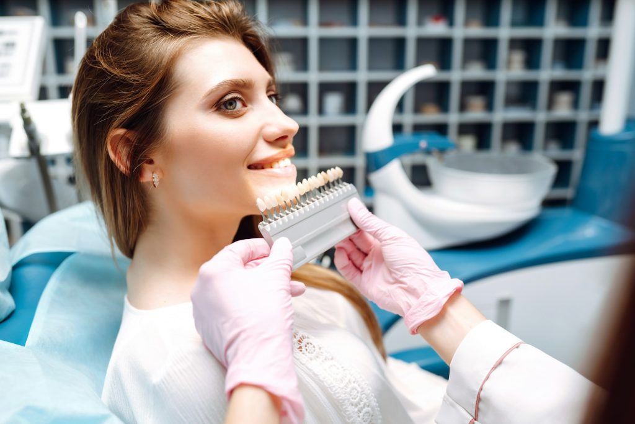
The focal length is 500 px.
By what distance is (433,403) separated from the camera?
0.98m

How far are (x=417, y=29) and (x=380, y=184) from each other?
2312mm

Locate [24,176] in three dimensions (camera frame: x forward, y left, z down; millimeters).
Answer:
(1182, 686, -83)

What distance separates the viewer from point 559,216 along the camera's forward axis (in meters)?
1.68

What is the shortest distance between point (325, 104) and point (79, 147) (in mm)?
2871

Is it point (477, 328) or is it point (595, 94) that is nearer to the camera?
point (477, 328)

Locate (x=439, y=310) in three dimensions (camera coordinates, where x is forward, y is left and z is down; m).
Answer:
(0.71, -0.17, 0.14)

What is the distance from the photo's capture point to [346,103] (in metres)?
3.79

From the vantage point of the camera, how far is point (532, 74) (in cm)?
358

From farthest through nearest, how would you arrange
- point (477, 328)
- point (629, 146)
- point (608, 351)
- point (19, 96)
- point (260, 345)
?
point (629, 146) → point (19, 96) → point (477, 328) → point (260, 345) → point (608, 351)

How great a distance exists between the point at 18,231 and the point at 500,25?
126 inches

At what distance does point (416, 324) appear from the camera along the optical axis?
73 centimetres

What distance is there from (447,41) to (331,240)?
3312mm

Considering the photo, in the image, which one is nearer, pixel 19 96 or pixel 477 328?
pixel 477 328

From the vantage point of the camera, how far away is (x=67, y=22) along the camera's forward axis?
11.1 feet

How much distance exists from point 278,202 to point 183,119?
0.62ft

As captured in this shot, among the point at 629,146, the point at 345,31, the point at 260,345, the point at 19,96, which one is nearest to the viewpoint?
the point at 260,345

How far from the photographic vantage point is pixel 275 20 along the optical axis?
349 centimetres

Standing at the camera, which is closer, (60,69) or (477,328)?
(477,328)

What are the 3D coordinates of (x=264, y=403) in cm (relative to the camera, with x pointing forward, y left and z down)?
(50, 5, 19)

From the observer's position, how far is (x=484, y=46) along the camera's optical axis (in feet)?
12.4

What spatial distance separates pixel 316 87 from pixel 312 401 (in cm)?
300

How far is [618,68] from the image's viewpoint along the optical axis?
143cm
